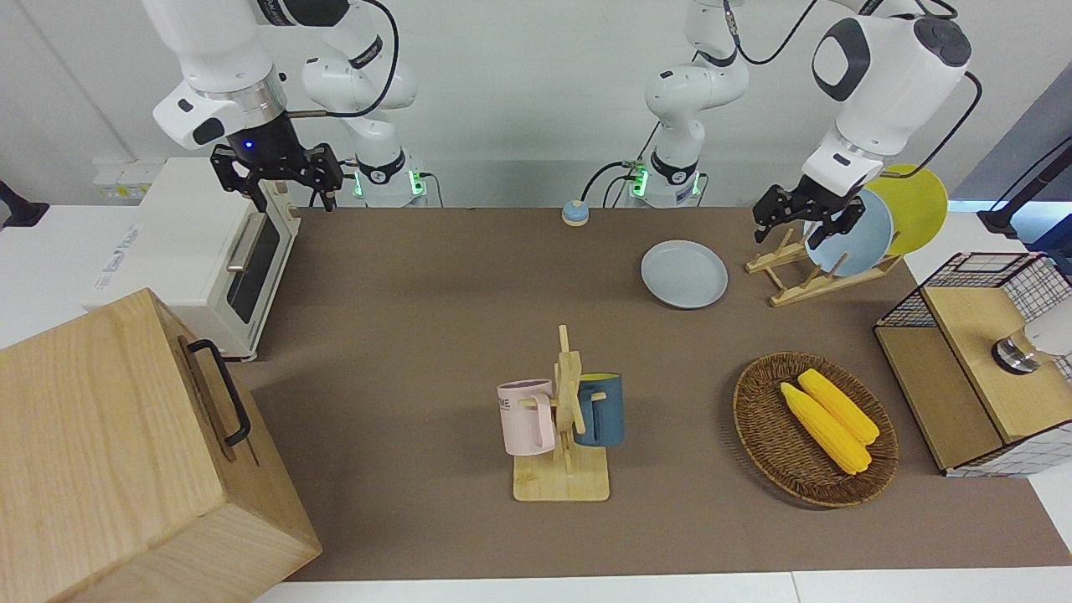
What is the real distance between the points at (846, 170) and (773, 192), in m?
0.123
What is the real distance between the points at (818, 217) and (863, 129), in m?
0.172
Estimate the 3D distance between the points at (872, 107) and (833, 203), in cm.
14.5
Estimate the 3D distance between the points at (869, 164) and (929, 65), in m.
0.124
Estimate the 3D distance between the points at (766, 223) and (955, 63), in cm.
29.5
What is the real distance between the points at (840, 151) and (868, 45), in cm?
12.3
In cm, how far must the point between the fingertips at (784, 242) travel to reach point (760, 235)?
5.4
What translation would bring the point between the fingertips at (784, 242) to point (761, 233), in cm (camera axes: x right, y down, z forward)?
-4.9, -1.2, -2.5
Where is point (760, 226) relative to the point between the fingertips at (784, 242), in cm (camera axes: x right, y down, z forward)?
-5.0, -2.3, -2.5
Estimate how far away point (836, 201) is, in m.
0.724
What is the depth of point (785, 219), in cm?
78.3
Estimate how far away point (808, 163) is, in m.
0.667
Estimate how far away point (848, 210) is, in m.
0.779
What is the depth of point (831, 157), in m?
0.663
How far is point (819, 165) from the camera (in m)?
0.660
